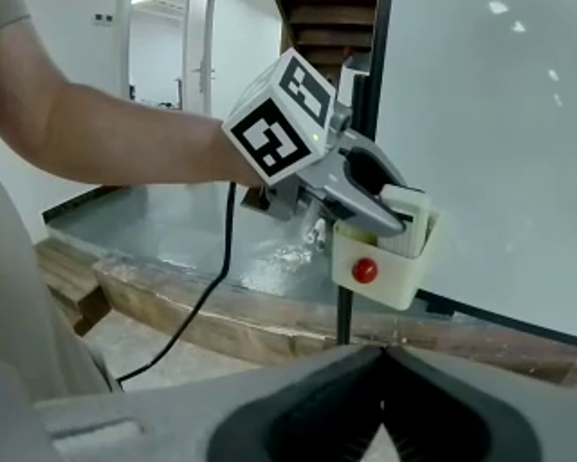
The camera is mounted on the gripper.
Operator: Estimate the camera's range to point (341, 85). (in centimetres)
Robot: ~144.4 centimetres
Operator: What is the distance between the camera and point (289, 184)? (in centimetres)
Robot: ~24.4 centimetres
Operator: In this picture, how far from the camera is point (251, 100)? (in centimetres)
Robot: ~19.2 centimetres
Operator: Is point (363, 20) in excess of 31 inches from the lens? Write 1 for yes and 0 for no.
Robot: 1
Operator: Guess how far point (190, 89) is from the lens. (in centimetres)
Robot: ~276.3 centimetres
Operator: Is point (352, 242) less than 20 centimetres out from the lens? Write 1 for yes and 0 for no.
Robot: 0
